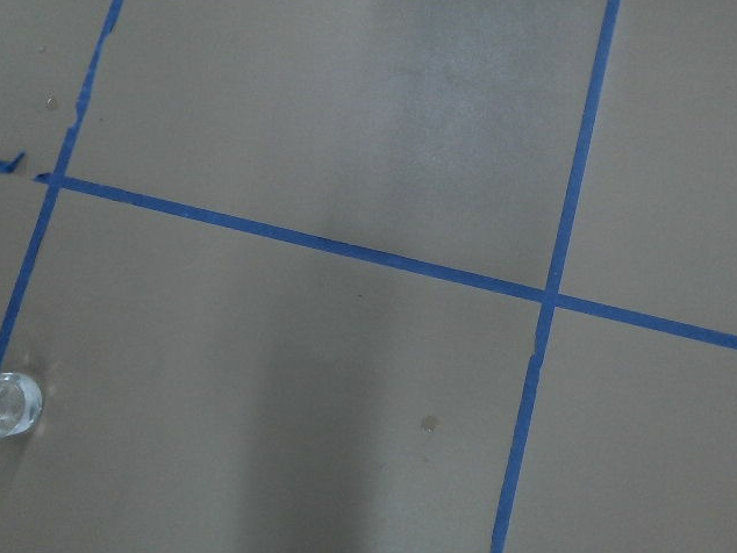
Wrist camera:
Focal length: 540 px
The estimated depth of pixel (707, 249) from the camera is 0.406 m.
The z-distance from the camera to pixel (657, 464) is 0.389 m.
The scene depth at pixel (81, 374) is 0.415 m.
